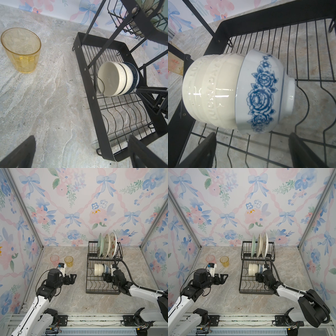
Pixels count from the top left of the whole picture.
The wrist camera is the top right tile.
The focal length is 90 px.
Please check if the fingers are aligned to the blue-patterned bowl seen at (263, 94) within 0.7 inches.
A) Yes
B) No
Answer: B
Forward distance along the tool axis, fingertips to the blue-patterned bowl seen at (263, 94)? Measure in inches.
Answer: 0.6 inches
